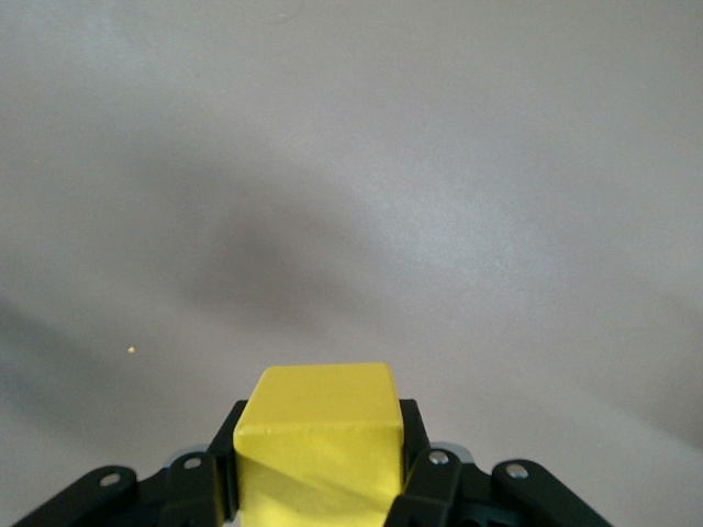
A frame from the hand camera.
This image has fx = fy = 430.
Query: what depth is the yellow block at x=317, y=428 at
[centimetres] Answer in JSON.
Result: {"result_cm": 11.8}
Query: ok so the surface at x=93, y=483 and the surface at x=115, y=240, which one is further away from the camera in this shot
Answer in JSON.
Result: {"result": "surface at x=115, y=240"}
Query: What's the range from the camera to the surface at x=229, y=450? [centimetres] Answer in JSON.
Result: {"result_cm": 12.3}
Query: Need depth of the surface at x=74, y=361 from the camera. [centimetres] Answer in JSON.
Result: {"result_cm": 35.7}
